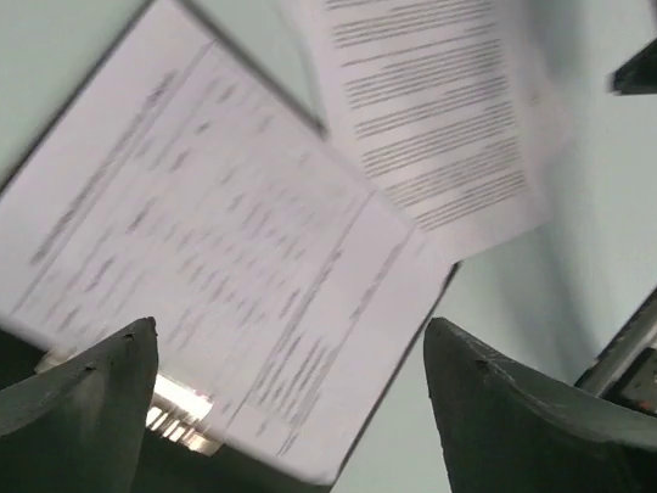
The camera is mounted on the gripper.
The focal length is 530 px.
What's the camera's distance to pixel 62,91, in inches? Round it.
11

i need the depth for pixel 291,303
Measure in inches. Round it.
15

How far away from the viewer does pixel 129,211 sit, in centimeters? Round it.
31

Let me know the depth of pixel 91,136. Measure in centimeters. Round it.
30

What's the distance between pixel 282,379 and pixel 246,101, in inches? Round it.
8

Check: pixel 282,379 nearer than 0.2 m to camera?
no

